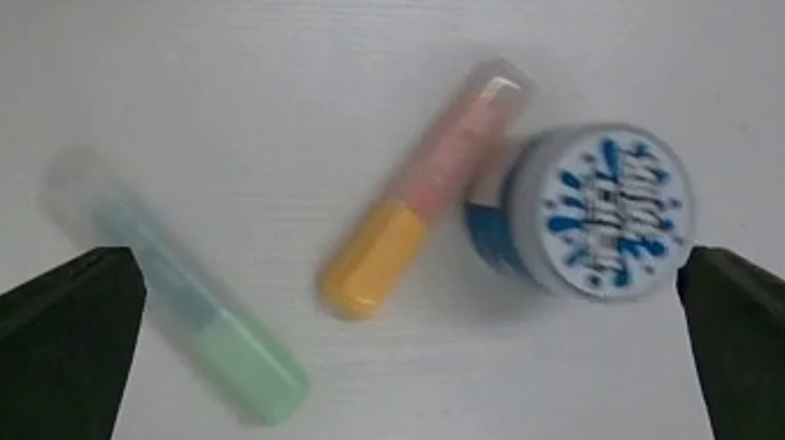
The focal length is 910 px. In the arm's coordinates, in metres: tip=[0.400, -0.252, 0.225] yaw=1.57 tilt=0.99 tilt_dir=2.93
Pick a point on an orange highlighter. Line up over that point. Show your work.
Orange highlighter: at (364, 268)
Going straight down, the gripper lands at: (271, 243)
Error right in the image ≈ 0.033 m
Error up in the image ≈ -0.010 m
Image right, in the arm's axes = (cos(yaw), sin(yaw)) = (cos(1.57), sin(1.57)) = (0.001, 1.000)
Image up, in the arm's axes = (-sin(yaw), cos(yaw)) = (-1.000, 0.001)
Move = error right × image right + error up × image up = 0.033 × (0.001, 1.000) + (-0.010) × (-1.000, 0.001) = (0.010, 0.033) m
Target = tip + move = (0.400, -0.252) + (0.010, 0.033) = (0.410, -0.219) m
Distance to move = √(0.010² + 0.033²) = 0.034 m
Lined up to begin with (within 0.02 m)? 0.034 ≥ 0.02, so no
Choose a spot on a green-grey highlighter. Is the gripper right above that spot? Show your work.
Green-grey highlighter: at (250, 368)
Going straight down, the gripper lands at: (271, 243)
Error right in the image ≈ -0.009 m
Error up in the image ≈ -0.046 m
Image right, in the arm's axes = (cos(yaw), sin(yaw)) = (cos(1.57), sin(1.57)) = (0.001, 1.000)
Image up, in the arm's axes = (-sin(yaw), cos(yaw)) = (-1.000, 0.001)
Move = error right × image right + error up × image up = -0.009 × (0.001, 1.000) + (-0.046) × (-1.000, 0.001) = (0.046, -0.009) m
Target = tip + move = (0.400, -0.252) + (0.046, -0.009) = (0.446, -0.261) m
Distance to move = √(0.046² + (-0.009)²) = 0.047 m
Lined up (within 0.02 m)? 0.047 ≥ 0.02, so no
